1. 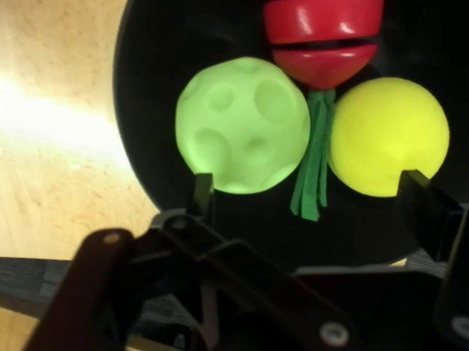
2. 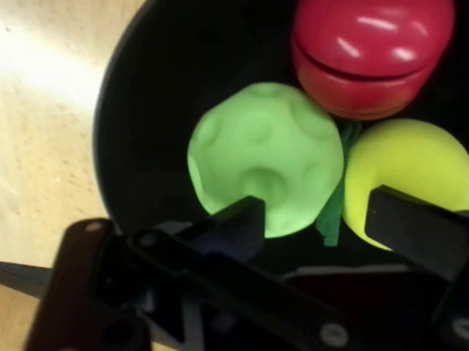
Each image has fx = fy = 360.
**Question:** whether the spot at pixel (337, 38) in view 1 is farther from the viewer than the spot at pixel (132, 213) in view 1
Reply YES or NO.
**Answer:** NO.

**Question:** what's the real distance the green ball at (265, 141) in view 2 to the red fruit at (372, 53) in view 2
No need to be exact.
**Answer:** It's about 0.05 m.

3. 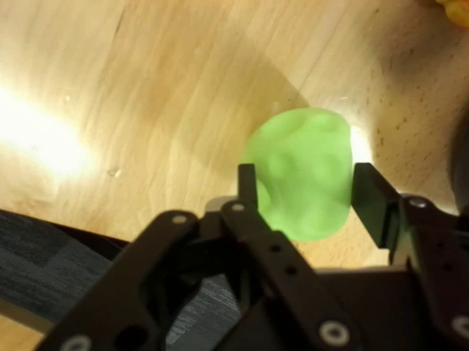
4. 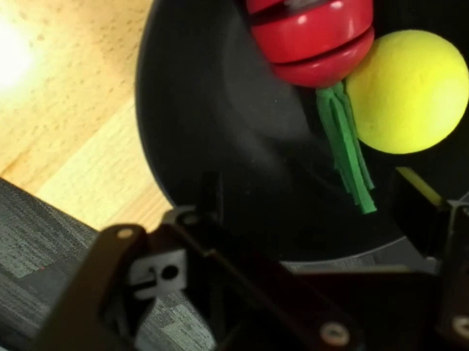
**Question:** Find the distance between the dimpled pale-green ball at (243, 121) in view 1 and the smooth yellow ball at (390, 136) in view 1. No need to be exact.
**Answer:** They're about 0.07 m apart.

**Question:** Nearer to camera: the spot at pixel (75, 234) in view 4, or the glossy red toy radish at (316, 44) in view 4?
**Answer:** The glossy red toy radish at (316, 44) in view 4 sits closer.

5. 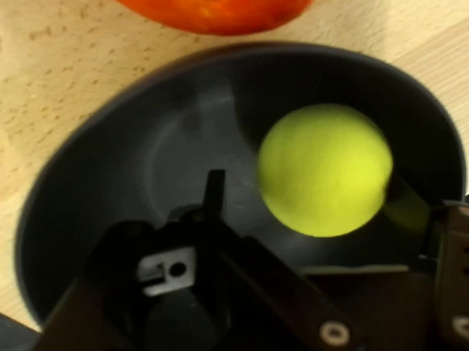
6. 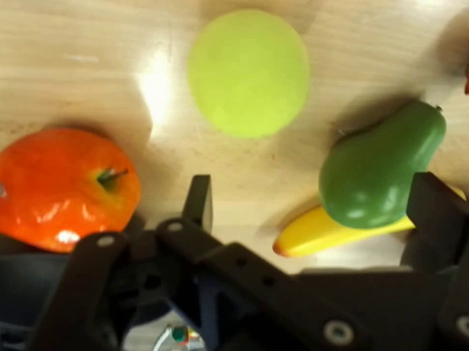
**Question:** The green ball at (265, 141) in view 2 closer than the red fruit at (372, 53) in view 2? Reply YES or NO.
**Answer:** NO.

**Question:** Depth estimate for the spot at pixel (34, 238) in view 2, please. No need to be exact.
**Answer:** It's about 0.25 m away.

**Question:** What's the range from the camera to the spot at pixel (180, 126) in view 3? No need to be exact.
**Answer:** 0.19 m.

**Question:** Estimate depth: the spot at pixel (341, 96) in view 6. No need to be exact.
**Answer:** 0.22 m or so.

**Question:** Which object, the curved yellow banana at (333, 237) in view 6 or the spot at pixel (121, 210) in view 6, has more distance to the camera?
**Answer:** The curved yellow banana at (333, 237) in view 6 is farther.

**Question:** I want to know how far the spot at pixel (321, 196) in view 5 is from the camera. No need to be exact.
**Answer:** Depth: 0.14 m.

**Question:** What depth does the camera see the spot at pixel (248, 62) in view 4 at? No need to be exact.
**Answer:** The depth is 0.21 m.

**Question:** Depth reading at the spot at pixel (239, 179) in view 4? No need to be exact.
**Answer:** Looks like 0.22 m.

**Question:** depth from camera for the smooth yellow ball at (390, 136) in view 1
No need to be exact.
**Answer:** The camera is 0.17 m from the smooth yellow ball at (390, 136) in view 1.

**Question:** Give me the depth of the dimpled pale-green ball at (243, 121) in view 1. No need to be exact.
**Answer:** It's about 0.17 m away.

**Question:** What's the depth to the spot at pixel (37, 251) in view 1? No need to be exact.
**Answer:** Roughly 0.27 m from the viewpoint.

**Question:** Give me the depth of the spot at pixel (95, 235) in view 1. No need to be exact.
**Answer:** Roughly 0.11 m from the viewpoint.

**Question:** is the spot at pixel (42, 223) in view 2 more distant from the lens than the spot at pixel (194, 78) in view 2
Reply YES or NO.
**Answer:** YES.

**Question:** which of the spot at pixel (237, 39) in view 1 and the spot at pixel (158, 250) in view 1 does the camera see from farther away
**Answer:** That's the spot at pixel (237, 39) in view 1.

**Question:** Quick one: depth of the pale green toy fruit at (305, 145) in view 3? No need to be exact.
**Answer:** Roughly 0.15 m from the viewpoint.

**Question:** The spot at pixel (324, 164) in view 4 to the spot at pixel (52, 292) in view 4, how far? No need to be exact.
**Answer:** Around 1.49 m.

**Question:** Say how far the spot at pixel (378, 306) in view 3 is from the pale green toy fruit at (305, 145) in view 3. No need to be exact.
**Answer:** The distance is about 0.08 m.

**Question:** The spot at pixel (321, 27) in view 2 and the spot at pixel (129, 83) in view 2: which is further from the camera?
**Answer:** The spot at pixel (129, 83) in view 2 is the more distant one.

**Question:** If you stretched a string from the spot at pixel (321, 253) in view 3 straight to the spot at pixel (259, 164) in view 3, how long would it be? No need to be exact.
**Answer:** Roughly 0.12 m in a straight line.

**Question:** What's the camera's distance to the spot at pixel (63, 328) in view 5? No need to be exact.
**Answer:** Roughly 0.08 m.

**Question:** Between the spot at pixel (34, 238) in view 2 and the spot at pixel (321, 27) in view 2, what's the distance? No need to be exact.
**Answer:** ~0.23 m

